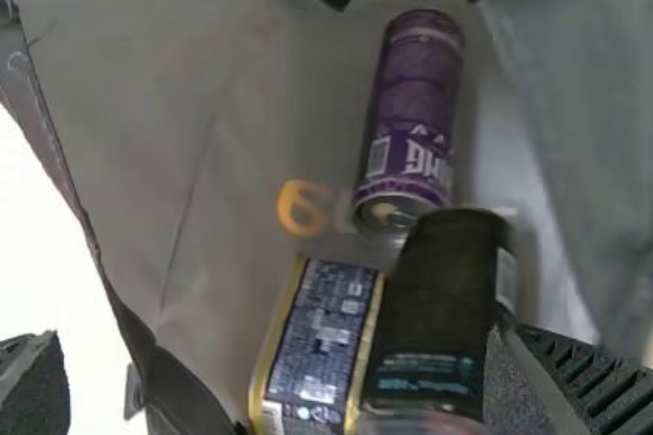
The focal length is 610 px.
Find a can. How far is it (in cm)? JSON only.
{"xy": [406, 168], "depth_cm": 32.7}
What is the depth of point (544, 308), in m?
0.341
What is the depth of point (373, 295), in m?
0.306
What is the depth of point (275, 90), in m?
0.390
